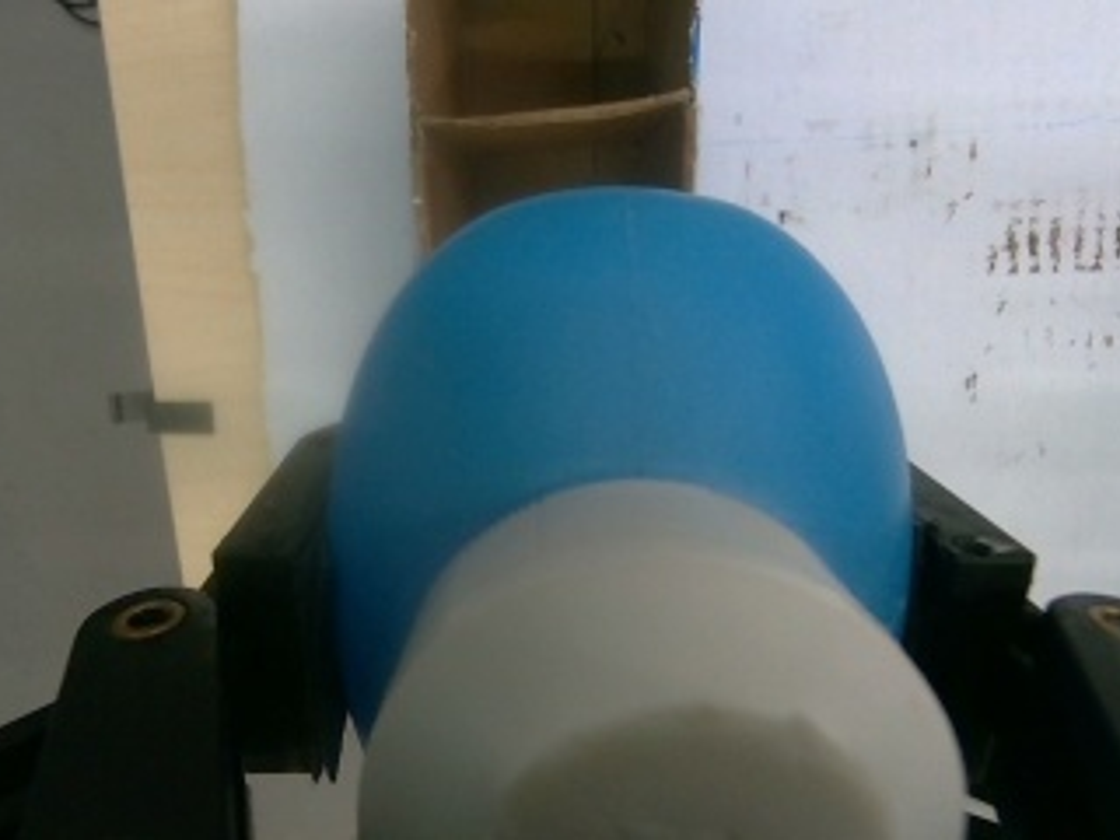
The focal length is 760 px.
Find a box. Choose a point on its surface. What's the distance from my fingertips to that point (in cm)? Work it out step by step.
Where the fingertips would meet: pixel (569, 471), depth ≈ 11.4 cm
Box: pixel (551, 78), depth ≈ 41.2 cm
Forward = object depth - fingertip depth = 41.2 - 11.4 = 29.8 cm
Right of the fingertips ≈ 1.6 cm
Down from the fingertips ≈ -19.4 cm
Straight-line distance = √(forward² + right² + down²) = √(29.8² + 1.6² + (-19.4)²) = 35.6 cm
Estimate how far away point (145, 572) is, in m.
1.237
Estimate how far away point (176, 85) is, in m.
0.445
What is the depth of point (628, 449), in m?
0.071
